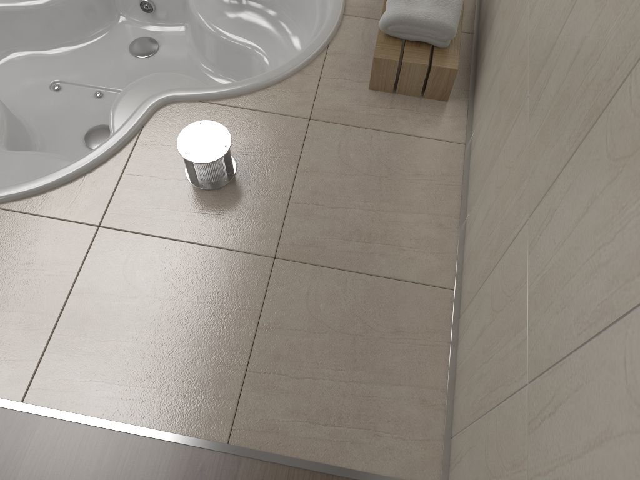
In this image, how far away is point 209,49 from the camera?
261cm

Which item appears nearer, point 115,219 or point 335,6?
point 115,219

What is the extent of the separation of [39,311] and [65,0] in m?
1.82

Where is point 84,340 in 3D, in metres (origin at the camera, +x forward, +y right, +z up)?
(1.38, -0.59, -0.25)

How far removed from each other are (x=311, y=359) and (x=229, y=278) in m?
0.31

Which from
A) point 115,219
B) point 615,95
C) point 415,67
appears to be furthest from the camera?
point 415,67

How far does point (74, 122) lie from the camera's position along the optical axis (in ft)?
8.29

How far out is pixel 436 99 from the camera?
1796mm

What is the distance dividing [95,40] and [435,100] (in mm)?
1874

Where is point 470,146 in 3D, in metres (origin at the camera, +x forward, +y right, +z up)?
(1.71, 0.47, 0.29)

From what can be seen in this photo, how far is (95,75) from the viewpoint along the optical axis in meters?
2.67

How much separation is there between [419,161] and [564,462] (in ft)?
3.68

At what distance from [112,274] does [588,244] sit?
118cm

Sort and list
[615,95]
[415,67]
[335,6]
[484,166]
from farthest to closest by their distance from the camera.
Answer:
1. [335,6]
2. [415,67]
3. [484,166]
4. [615,95]

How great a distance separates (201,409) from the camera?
1.31 metres

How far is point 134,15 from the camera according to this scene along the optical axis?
2826 mm

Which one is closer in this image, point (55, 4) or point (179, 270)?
point (179, 270)

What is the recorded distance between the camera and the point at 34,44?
2707 millimetres

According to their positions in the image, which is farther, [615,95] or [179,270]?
[179,270]

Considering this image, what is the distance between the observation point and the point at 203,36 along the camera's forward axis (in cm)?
258

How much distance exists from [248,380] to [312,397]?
160mm

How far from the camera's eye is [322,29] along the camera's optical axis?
1916mm

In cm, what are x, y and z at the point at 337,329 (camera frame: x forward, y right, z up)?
(142, 4, -23)
